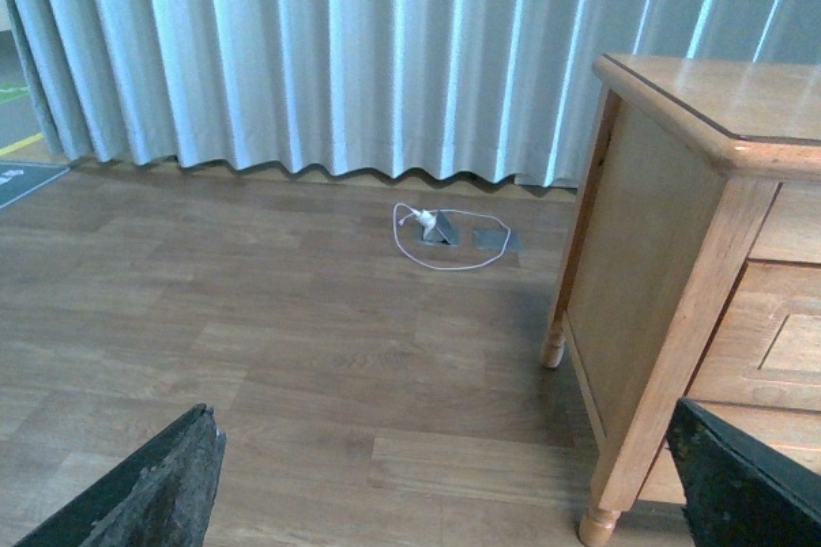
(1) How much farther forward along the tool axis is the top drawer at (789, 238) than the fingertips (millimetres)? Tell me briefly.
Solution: Estimated 313 mm.
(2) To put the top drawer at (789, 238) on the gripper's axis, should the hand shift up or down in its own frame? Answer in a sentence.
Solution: You'd move down.
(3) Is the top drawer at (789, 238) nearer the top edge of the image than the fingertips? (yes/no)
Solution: Yes.
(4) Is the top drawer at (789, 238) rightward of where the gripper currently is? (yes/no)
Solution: yes
